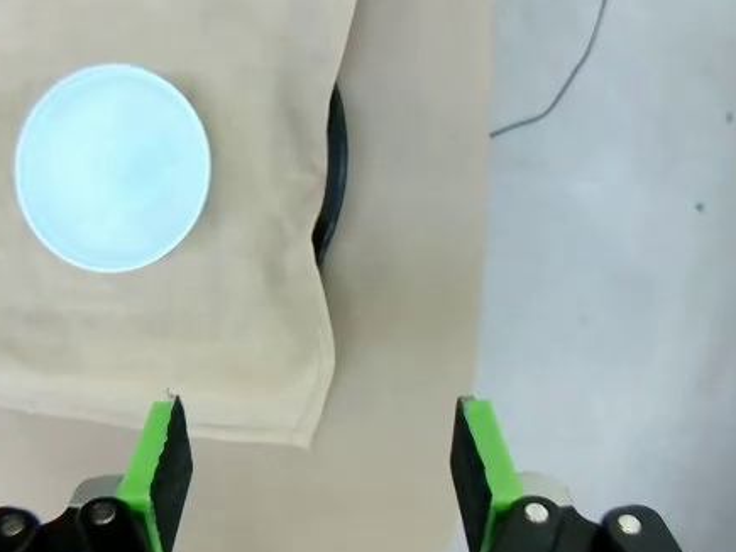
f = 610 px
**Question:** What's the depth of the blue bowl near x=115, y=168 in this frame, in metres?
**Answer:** 0.309 m.

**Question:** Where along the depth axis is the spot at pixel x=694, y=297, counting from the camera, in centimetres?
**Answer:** 134.9 cm.

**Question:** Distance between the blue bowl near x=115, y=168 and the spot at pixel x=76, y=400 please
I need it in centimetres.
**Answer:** 17.4 cm.

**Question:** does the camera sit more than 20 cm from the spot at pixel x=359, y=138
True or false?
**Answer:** True.

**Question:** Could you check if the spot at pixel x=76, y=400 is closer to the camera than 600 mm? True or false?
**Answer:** True.

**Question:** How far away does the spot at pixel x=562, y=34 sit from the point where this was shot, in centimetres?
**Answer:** 123.4 cm.

